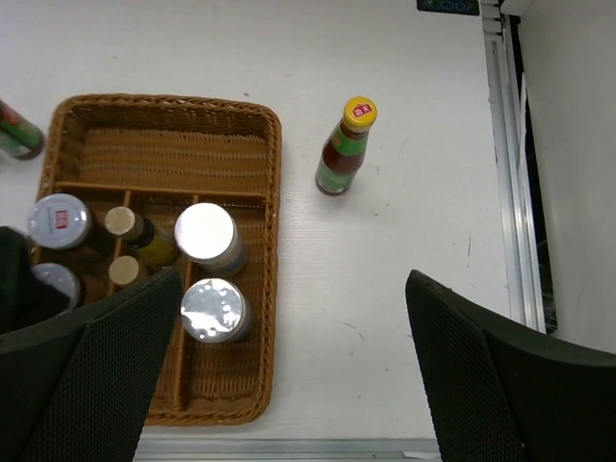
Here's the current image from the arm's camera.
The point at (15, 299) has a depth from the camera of 0.275 m.
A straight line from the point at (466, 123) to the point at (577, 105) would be 0.158 m long.
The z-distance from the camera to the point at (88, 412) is 0.089 m.
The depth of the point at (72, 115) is 0.492 m.
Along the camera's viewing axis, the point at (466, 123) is 0.589 m out.
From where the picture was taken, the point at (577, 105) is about 0.557 m away.
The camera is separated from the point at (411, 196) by 0.555 m.
